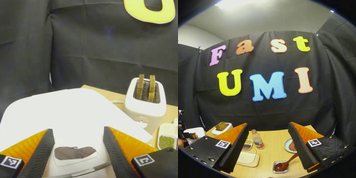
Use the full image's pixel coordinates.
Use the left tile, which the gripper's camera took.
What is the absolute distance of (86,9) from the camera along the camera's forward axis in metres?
0.571

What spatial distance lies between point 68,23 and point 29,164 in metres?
0.822

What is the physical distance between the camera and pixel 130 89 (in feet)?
1.405

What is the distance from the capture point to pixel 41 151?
9.4 cm

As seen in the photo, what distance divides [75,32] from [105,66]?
1.038ft

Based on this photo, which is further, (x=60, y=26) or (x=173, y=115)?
(x=60, y=26)

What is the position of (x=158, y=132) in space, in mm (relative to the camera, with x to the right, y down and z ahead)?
(300, 215, 413)

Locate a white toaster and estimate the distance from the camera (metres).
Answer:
(145,104), 0.335 metres

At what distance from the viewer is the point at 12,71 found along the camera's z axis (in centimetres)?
64.0

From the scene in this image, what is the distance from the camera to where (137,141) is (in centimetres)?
10.9

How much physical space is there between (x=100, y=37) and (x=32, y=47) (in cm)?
46.1

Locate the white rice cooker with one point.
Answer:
[68,113]

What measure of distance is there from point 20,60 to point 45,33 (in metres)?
0.280

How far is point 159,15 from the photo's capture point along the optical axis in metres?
0.440

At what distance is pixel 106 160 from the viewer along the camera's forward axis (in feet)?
0.395

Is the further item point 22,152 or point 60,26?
point 60,26

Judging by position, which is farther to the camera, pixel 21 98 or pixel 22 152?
pixel 21 98

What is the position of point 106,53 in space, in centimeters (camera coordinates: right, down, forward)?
(10.8, -24.4, 68.3)

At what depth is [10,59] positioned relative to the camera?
601mm
